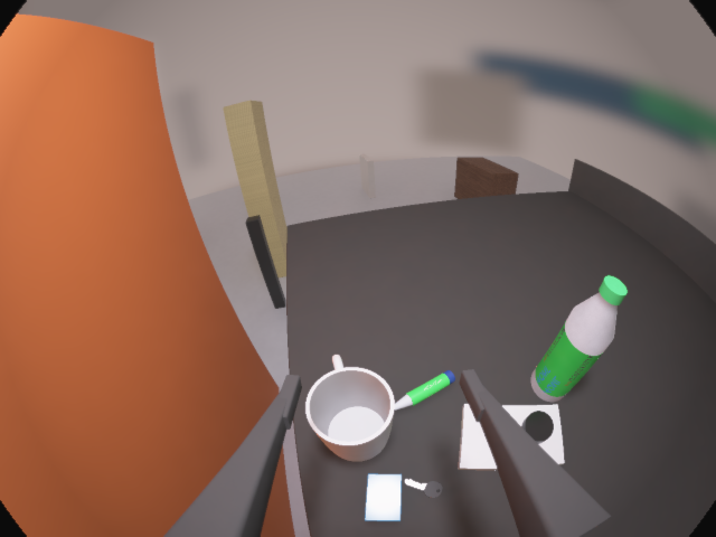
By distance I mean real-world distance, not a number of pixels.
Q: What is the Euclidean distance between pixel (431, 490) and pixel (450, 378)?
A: roughly 14.1 centimetres
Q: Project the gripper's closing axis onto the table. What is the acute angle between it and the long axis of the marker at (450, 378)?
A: roughly 26°
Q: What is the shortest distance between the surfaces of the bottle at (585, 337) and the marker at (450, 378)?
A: roughly 11.4 centimetres
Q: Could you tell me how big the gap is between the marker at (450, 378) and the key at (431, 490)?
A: roughly 8.5 centimetres
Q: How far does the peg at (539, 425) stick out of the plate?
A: roughly 1.1 centimetres
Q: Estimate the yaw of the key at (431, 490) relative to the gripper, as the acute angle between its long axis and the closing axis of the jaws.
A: roughly 27°
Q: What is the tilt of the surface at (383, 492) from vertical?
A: roughly 90°
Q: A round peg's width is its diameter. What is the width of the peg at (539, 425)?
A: roughly 4.1 centimetres
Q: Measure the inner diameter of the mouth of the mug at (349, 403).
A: roughly 7.3 centimetres
